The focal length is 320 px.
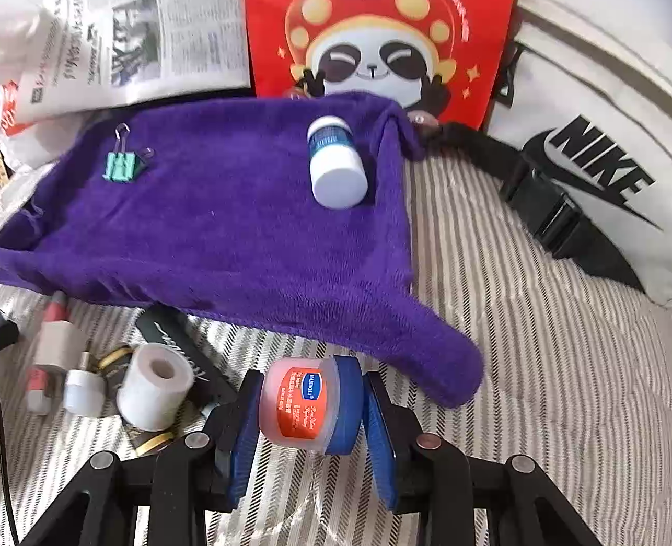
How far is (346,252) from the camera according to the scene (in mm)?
191

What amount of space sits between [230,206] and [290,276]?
0.08m

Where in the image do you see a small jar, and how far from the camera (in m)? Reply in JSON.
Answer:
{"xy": [306, 409], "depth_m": 0.098}

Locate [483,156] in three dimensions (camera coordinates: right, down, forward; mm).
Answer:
(134, -107, 258)

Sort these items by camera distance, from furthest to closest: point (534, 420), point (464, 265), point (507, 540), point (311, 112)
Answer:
point (311, 112) > point (464, 265) > point (534, 420) > point (507, 540)

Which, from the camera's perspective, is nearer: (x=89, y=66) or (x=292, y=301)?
(x=292, y=301)

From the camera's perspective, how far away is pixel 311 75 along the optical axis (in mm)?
253

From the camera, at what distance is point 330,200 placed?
0.21 m

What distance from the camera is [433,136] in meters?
0.26

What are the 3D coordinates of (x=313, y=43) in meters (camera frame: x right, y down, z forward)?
(-0.015, -0.202, 0.229)

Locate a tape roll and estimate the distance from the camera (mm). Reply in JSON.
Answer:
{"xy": [155, 384], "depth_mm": 106}

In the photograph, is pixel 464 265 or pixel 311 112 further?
pixel 311 112

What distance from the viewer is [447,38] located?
205 mm

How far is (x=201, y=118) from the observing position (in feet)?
0.89

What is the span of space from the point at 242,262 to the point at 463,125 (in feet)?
0.76

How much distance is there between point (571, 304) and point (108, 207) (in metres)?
0.37

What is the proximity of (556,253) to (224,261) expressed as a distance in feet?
0.77

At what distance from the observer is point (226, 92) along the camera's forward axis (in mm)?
276

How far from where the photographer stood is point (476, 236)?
21.3 centimetres
